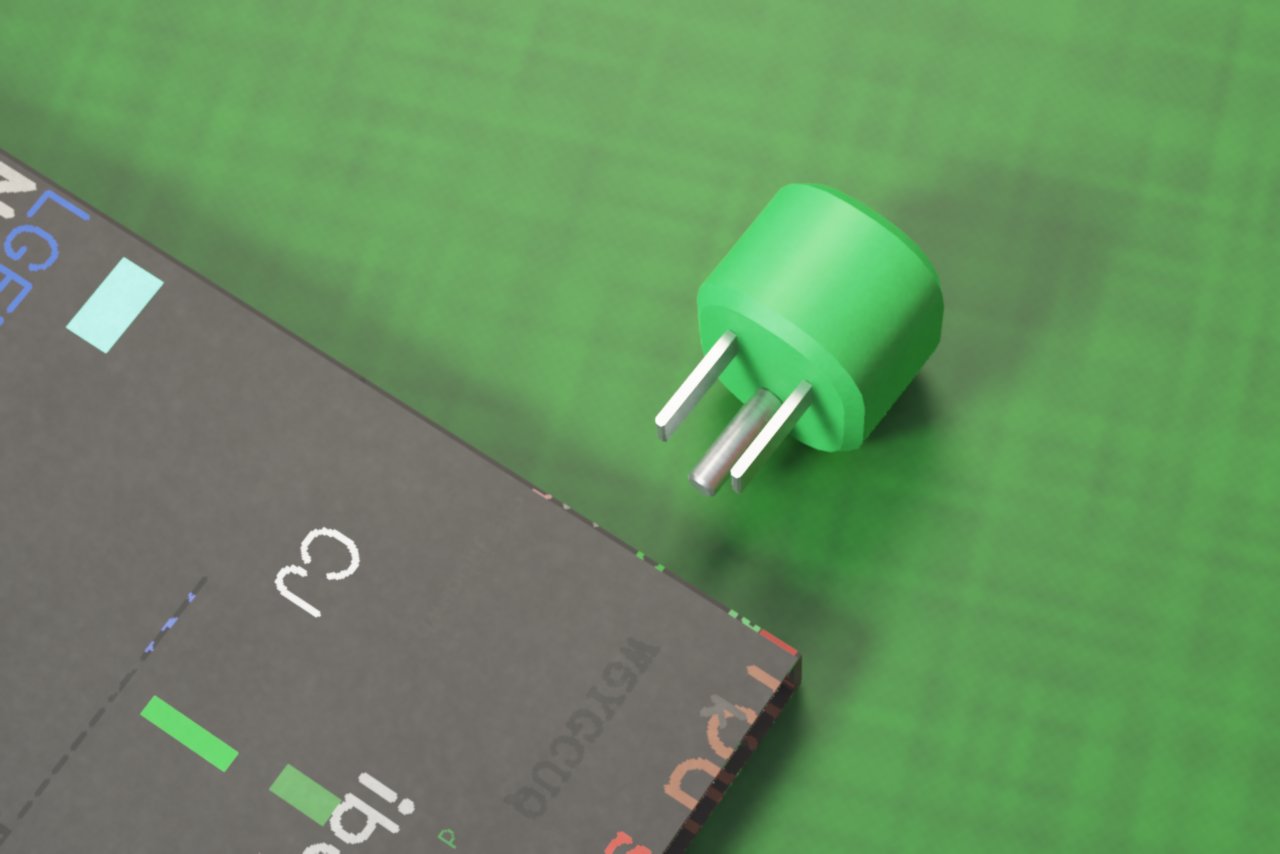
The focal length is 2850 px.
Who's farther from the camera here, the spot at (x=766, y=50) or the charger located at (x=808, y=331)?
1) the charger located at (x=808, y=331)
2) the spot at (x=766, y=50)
2

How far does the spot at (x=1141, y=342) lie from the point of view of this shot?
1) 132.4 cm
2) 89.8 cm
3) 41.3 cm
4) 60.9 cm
3

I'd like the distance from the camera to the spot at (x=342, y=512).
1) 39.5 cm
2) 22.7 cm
1

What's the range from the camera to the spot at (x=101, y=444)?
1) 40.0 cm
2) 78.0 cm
1

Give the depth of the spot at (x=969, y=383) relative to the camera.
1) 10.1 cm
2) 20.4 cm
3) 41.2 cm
3

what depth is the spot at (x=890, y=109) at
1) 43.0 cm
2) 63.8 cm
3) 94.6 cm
1

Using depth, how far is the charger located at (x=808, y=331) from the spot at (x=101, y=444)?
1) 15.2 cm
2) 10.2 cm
2

